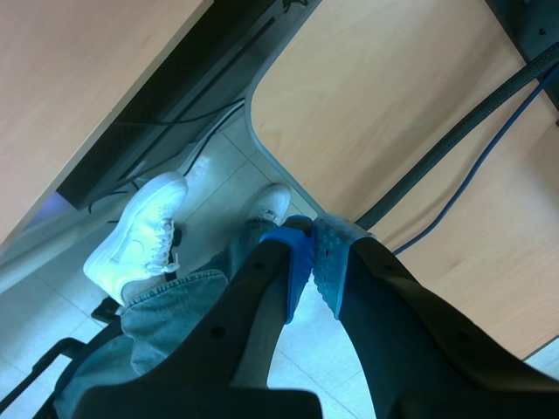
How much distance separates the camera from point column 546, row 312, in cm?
40.1 cm

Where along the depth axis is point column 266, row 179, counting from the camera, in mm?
1096 mm

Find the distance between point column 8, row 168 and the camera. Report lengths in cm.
38.6 cm

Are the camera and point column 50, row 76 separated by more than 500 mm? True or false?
false

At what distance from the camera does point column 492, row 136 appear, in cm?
33.9 cm

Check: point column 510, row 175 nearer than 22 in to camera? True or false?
true

